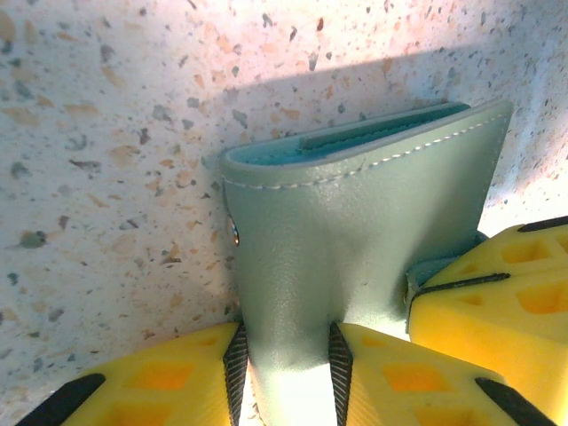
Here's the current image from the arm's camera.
Q: How much up-down offset separates the holder near (355, 204) from the TCP's approach line in the tool frame? Tell me briefly.
A: Estimate: 0.04 m up.
Q: In which lateral direction, left or right, does the holder near (355, 204) sit relative to the gripper? Tell me briefly.
A: Pretty sure it's right.
